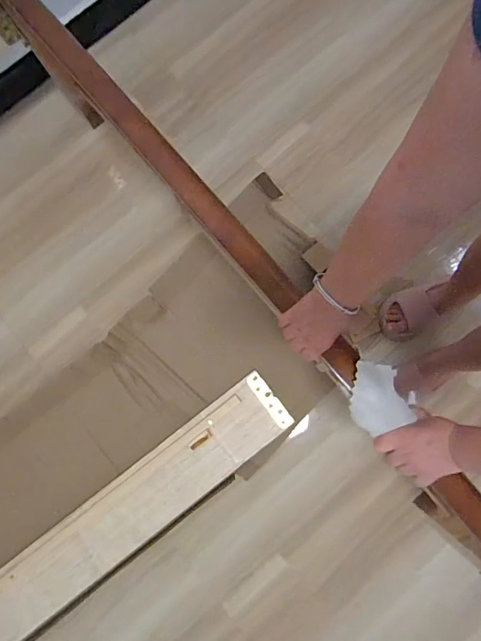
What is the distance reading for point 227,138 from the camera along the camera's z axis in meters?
1.209

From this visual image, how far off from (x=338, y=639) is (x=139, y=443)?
669 millimetres

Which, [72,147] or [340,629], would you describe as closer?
[340,629]

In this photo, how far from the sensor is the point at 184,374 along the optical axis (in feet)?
3.581

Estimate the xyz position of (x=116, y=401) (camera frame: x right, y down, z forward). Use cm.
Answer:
(-31.1, 20.3, 106.5)

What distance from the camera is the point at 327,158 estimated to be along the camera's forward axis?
1.223 metres

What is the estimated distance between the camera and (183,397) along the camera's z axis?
1.077 m

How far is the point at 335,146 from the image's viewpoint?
1.236 meters

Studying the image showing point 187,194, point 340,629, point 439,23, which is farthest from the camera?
point 439,23

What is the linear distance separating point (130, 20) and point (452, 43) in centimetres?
102.9

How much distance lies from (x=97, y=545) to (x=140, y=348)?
478 mm

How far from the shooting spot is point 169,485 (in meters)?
1.025

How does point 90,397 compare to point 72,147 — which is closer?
point 90,397

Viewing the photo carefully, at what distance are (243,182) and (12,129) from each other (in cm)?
74.6

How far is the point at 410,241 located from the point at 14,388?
108.4 centimetres

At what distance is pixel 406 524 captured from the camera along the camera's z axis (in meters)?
1.008

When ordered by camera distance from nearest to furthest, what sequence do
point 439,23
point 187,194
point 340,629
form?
point 187,194
point 340,629
point 439,23

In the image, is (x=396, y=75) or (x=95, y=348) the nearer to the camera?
(x=95, y=348)

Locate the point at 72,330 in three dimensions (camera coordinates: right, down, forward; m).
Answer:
(-0.434, 0.025, 1.099)

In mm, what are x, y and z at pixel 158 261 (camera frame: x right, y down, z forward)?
(-220, -163, 1144)

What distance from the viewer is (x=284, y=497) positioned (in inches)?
40.39

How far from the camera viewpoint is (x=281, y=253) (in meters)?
1.069

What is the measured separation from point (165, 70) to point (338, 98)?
0.544 m
